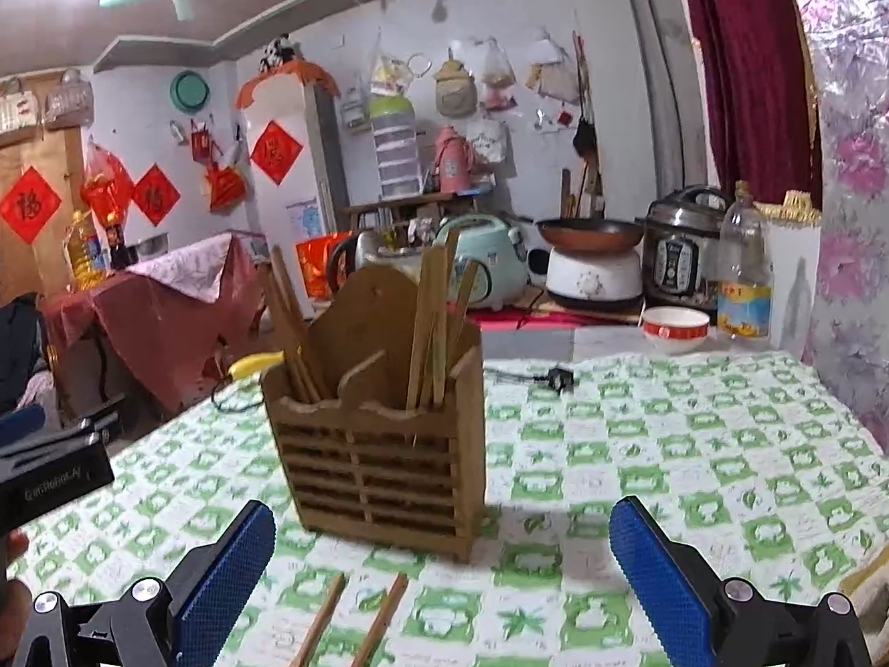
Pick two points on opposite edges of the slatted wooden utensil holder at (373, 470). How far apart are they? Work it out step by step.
Real span ≈ 16.7 cm
Edges: (354, 537), (397, 316)
Span in pixels = √((397 − 354)² + (537 − 316)²) = 225 px
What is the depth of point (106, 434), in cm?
14.1
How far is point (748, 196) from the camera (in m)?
0.506
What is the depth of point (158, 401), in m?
1.504
